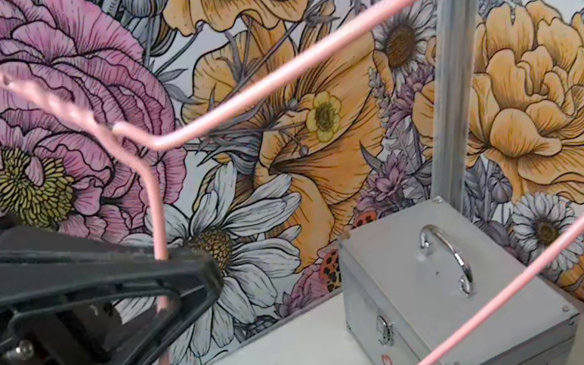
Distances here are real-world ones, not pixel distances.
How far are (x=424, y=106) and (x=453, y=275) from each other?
1.070 feet

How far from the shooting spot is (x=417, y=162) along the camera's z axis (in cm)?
84.3

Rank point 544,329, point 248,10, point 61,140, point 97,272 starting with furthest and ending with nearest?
point 248,10
point 61,140
point 544,329
point 97,272

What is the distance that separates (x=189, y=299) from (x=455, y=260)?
452 millimetres

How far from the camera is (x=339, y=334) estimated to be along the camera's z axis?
712mm

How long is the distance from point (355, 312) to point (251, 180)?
21.5 cm

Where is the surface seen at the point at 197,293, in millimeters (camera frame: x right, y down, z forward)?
(-33, 37, 177)

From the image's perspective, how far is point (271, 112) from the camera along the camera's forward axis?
0.676m

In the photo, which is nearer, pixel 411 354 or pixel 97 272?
pixel 97 272

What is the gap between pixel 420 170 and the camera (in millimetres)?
854

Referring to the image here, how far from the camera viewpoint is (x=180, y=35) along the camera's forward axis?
589mm

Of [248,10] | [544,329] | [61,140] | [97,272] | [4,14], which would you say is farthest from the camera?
[248,10]

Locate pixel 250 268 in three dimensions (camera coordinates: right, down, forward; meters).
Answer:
(-0.060, 0.123, 0.745)

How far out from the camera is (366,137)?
0.770 meters

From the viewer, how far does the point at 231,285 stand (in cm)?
74.0

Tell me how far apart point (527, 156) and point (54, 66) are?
2.008 ft

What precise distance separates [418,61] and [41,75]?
19.22 inches

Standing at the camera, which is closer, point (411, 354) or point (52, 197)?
point (411, 354)

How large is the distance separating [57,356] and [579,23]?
653mm

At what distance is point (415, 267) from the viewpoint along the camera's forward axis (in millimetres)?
569

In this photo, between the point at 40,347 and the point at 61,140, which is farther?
the point at 61,140

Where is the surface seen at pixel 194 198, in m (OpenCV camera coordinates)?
(-0.122, 0.025, 0.664)

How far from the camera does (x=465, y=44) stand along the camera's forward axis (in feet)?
2.508
